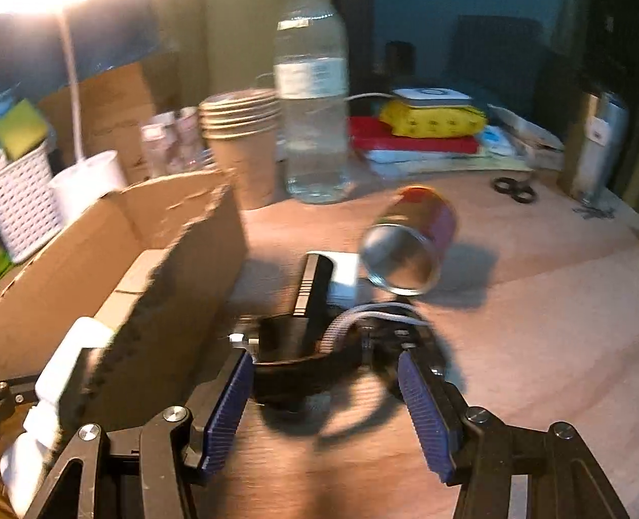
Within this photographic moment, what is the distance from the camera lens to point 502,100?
0.56 metres

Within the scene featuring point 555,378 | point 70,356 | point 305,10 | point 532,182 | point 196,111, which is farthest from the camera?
point 532,182

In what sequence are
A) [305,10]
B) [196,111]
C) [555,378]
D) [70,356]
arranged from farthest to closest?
[196,111] > [305,10] > [555,378] > [70,356]

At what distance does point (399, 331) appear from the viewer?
157 millimetres

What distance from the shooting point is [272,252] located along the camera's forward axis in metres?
0.25

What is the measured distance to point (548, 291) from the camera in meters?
0.20

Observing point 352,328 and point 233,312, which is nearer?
point 352,328

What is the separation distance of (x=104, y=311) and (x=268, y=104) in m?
0.22

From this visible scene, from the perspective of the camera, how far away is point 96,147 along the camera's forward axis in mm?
297

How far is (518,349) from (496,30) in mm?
690

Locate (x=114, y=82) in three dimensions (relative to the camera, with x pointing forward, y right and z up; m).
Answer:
(0.242, -0.221, 0.193)

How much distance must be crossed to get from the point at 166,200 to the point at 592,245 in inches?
16.31

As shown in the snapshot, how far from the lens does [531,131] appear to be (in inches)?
14.21

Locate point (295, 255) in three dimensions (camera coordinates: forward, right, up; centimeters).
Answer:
(24.8, -1.9, 0.3)

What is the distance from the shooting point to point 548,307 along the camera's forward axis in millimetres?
186

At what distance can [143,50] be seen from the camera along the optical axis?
1.006ft

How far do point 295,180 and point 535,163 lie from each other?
1.216 feet

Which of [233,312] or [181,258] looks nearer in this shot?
[181,258]

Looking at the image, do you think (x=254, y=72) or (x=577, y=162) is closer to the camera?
(x=577, y=162)

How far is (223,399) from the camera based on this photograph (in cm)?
8.1

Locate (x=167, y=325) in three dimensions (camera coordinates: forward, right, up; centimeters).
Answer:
(13.0, -7.0, -3.0)

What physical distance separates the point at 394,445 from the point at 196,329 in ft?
0.40

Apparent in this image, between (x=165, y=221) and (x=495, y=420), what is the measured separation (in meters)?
0.25
